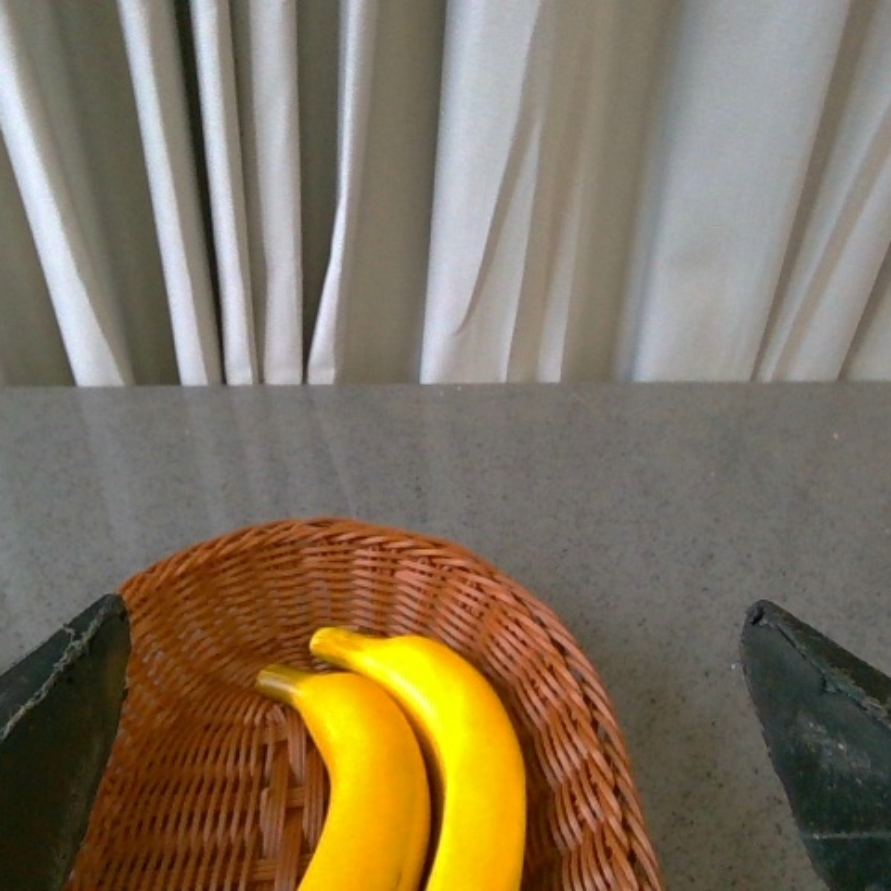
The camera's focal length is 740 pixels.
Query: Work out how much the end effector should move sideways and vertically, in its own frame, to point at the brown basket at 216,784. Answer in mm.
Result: Left: 75 mm and down: 207 mm
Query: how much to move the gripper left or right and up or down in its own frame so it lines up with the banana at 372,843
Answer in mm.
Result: Left: 9 mm and down: 166 mm
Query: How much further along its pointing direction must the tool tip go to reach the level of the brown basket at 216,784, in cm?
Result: Around 12.3 cm
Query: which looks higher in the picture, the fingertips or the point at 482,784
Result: The fingertips
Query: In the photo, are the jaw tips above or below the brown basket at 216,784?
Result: Above
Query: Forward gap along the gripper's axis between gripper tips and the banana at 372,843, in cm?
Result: Around 7.2 cm
